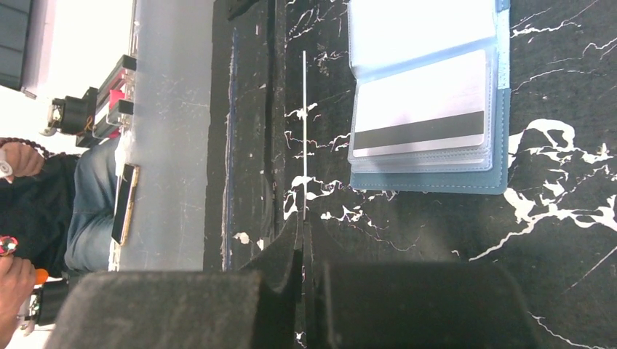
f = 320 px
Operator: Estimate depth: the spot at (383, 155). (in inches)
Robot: 8.1
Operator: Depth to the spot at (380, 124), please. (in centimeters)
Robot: 21.2
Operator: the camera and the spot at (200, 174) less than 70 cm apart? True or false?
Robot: True.
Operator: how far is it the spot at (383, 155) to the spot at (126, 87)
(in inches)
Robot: 30.8
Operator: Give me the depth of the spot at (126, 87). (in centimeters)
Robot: 77.1
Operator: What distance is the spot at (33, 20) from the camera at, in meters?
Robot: 1.787
